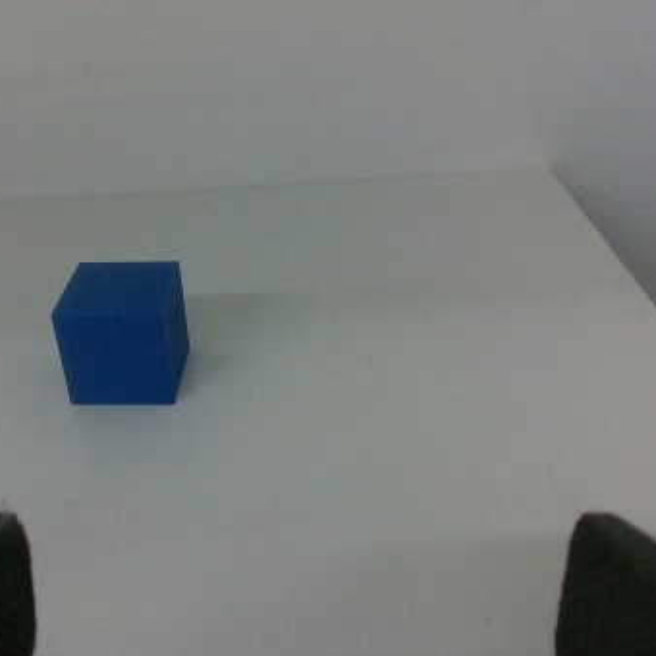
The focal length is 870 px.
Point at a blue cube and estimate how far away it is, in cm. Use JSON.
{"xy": [118, 315], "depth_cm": 38.2}
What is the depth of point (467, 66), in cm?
58.1
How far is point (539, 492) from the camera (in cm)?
34.7
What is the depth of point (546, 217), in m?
0.558
